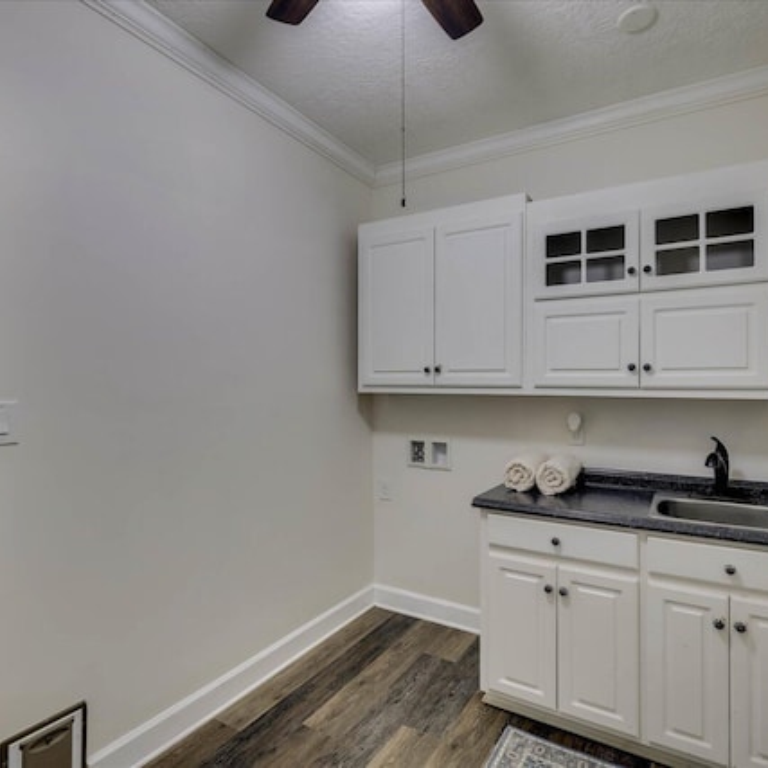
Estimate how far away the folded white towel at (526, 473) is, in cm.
225.4
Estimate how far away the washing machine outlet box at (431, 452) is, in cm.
288.7
